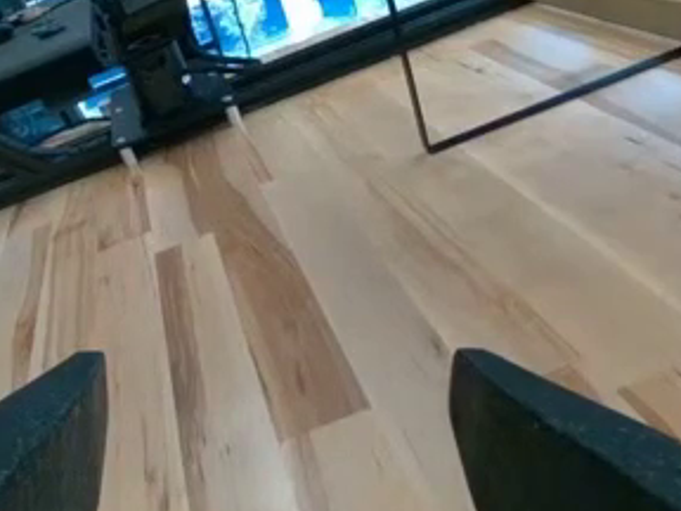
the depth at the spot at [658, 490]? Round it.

0.07 m

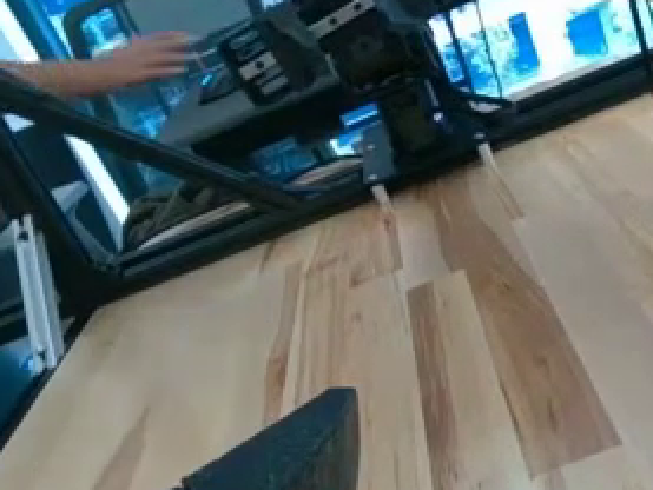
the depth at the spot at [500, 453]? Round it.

0.35 m

